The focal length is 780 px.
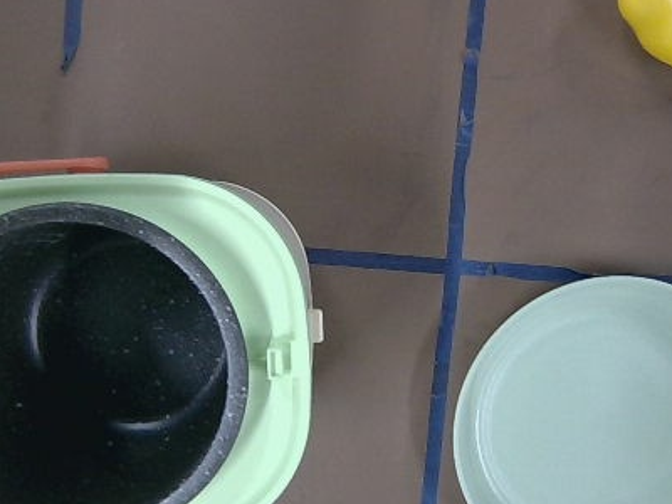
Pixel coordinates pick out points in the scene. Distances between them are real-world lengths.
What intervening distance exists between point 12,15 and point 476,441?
387 millimetres

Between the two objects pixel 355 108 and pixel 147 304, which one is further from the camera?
pixel 355 108

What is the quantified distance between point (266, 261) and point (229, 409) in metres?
0.061

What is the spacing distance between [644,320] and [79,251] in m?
0.339

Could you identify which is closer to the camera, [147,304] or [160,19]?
[147,304]

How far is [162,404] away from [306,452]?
11.2 centimetres

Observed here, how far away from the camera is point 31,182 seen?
32.5 cm

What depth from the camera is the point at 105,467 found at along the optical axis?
391 millimetres

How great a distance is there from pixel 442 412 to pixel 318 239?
5.47 inches

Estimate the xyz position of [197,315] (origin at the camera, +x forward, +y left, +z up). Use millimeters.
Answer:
(436, 77, -35)

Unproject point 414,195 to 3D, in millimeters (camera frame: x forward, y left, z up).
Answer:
(489, -49, 36)

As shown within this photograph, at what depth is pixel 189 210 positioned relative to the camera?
31.6 centimetres

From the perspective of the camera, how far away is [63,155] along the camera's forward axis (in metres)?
0.490

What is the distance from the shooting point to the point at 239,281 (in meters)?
0.311

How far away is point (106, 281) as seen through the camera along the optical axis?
1.424ft

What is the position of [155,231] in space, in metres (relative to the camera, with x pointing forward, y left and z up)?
(0.310, 0.071, 0.008)

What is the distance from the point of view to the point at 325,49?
48.1 cm

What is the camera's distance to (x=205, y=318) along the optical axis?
17.13 inches

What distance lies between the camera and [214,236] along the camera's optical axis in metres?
0.311

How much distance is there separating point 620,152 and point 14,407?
1.241 ft
